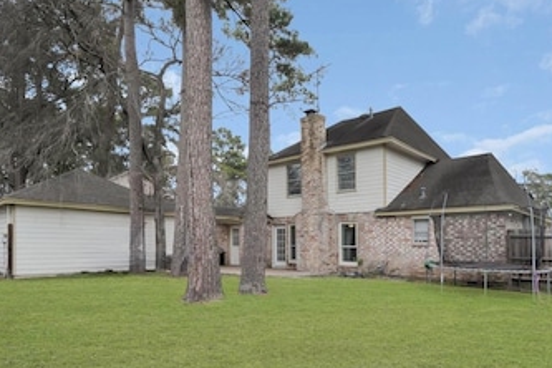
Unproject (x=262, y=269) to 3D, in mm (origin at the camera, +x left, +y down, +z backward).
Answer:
(295, 1944, -10150)

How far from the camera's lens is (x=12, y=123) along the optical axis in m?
22.9

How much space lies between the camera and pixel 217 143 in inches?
1296

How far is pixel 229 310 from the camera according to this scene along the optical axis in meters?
7.75

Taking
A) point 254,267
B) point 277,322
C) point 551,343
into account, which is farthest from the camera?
point 254,267

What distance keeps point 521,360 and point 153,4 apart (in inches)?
697

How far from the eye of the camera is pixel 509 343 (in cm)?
542

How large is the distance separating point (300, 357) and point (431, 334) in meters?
2.17

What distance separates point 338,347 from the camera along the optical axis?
5.21 metres

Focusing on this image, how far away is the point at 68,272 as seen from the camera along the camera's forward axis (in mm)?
16663

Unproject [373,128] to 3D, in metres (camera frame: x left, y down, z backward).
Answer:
(-3.69, -2.02, -17.51)

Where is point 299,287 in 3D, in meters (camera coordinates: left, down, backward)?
(-0.60, 2.70, -11.61)

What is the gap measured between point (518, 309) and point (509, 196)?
6393 millimetres

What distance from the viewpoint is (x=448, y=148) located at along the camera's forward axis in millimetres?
21415

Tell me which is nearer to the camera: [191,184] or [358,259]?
[191,184]

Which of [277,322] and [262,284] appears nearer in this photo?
[277,322]

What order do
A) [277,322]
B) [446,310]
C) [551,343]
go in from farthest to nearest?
[446,310] → [277,322] → [551,343]

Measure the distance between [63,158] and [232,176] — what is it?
12336 mm

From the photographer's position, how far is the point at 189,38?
31.7 feet

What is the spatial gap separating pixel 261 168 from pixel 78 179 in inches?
435

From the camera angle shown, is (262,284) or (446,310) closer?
(446,310)

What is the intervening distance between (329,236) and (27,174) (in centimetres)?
1727

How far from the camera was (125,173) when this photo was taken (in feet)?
94.1
